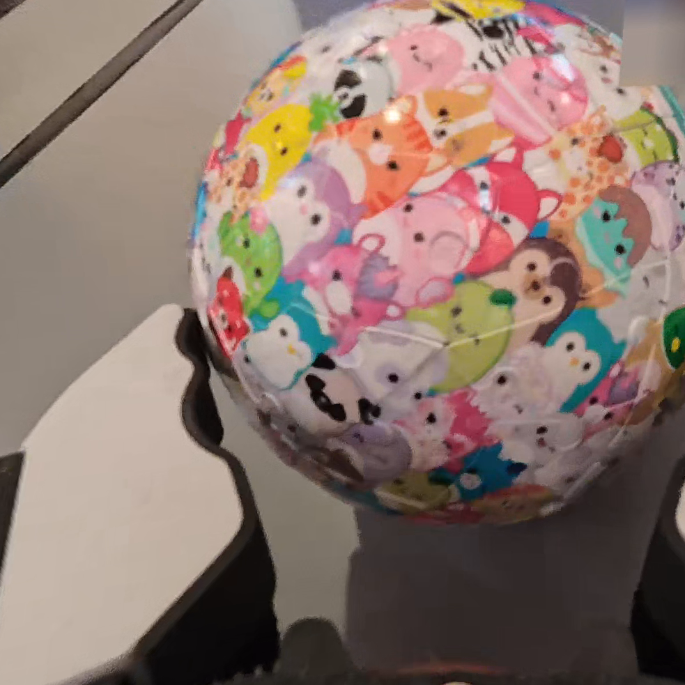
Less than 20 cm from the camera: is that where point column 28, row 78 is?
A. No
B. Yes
A

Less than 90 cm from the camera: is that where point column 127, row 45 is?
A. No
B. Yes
B

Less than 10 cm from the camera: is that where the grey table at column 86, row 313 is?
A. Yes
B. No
B

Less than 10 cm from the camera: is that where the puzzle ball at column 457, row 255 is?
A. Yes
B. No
A

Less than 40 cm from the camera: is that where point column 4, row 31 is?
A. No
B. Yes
A

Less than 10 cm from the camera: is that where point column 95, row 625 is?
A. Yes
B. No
A

